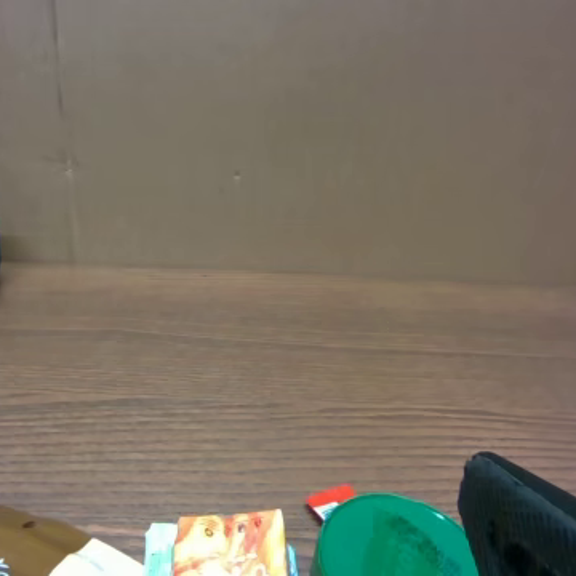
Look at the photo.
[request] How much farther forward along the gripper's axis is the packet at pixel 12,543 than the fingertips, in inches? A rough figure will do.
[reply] 5 inches.
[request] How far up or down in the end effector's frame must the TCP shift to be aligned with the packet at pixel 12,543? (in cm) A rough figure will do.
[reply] Down by 16 centimeters.
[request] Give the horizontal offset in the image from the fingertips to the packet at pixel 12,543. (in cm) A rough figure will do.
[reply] Left by 11 centimeters.
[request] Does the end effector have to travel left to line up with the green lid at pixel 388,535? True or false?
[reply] False.
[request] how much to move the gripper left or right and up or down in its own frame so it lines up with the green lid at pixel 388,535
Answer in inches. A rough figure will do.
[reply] Right by 3 inches; down by 4 inches.
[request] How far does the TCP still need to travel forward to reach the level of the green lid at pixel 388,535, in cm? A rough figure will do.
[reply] 7 centimeters.
